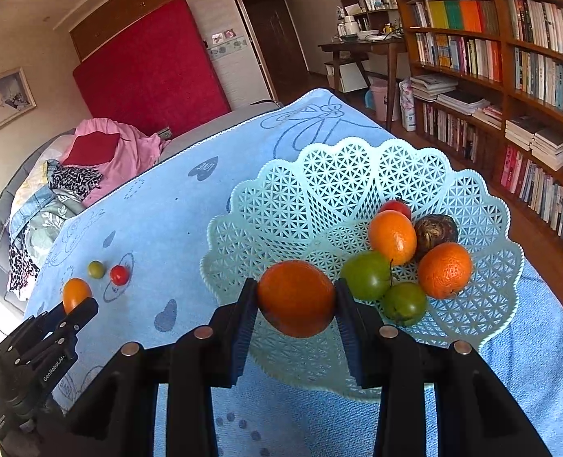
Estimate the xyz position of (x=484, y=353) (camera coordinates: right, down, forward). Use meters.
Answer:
(0.131, 0.083, 0.108)

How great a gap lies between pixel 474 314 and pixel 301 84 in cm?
452.7

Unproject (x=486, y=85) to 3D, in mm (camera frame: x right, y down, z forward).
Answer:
(995, -701, 759)

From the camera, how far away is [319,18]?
275.7 centimetres

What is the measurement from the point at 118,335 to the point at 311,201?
26.0 cm

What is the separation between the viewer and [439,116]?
4.339 feet

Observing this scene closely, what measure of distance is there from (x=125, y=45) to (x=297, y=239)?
3.46 m

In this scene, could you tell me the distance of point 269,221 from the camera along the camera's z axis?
0.707ft

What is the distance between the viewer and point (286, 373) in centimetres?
9.9

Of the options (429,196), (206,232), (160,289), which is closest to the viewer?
(429,196)

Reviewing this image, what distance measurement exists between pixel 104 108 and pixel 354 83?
316.2cm

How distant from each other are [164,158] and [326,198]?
6.194 feet

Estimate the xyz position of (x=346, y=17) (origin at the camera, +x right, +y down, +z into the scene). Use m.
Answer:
(0.539, -1.822, 1.537)

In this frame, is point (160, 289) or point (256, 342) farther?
point (160, 289)

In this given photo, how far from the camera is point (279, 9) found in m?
3.77

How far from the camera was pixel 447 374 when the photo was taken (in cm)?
5.5

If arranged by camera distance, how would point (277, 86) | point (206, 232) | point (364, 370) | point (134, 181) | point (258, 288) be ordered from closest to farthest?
point (364, 370) → point (258, 288) → point (206, 232) → point (134, 181) → point (277, 86)

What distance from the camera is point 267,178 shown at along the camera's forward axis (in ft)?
0.72

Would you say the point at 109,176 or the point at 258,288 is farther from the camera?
the point at 109,176

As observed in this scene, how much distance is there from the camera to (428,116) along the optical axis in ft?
4.70

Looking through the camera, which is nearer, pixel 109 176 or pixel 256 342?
pixel 256 342

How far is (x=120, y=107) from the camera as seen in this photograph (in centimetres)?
244.8

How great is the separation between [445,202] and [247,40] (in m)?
3.49
